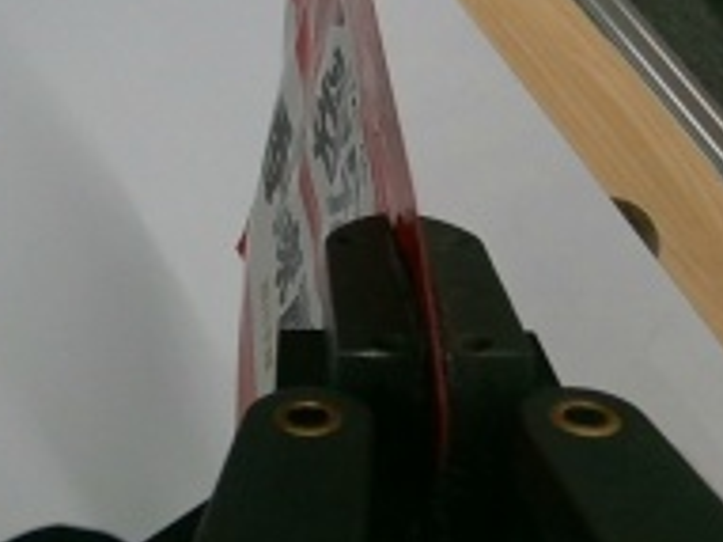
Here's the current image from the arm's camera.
> If I'm looking through this camera, how far away is the spot at x=406, y=399?
roughly 81 mm
> If I'm looking through this camera, how far away is the spot at x=403, y=198?
roughly 97 mm
> If I'm looking through this camera, how far away is the spot at x=312, y=422?
roughly 74 mm
> If I'm looking through this camera, how far away is the spot at x=20, y=210?
roughly 394 mm
